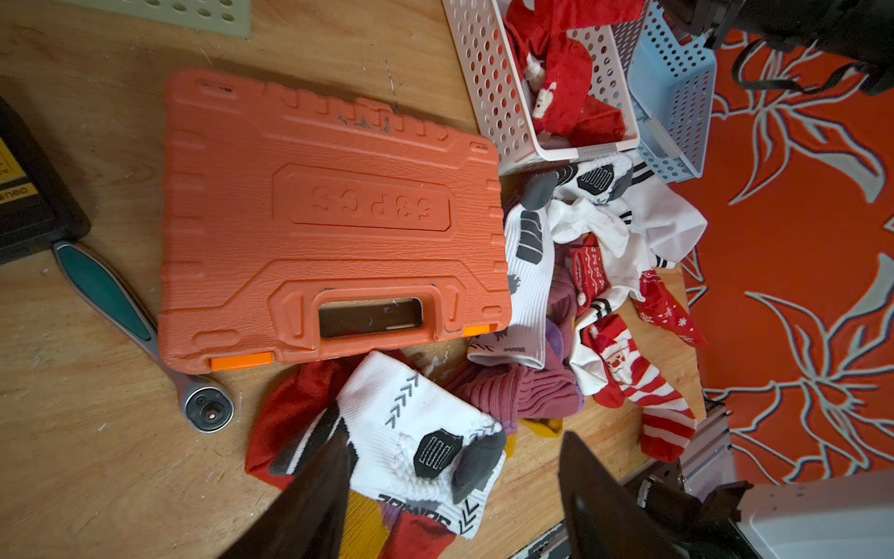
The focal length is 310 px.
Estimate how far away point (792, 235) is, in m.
0.542
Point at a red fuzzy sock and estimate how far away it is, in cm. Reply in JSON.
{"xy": [659, 311], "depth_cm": 47.5}
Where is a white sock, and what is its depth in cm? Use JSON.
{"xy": [517, 344], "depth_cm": 33.3}
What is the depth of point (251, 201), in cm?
20.9
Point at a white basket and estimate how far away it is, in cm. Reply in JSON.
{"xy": [485, 86], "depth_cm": 35.5}
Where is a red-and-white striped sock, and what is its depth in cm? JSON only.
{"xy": [668, 420], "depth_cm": 45.1}
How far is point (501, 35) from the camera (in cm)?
31.4
